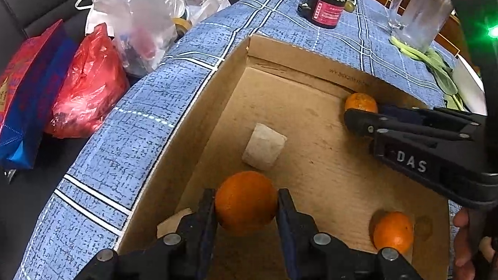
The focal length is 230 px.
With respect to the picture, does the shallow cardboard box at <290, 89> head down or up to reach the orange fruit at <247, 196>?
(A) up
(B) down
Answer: (B)
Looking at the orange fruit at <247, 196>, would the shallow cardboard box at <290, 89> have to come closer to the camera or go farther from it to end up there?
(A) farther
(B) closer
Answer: (B)
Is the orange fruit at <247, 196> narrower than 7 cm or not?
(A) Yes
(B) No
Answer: (A)
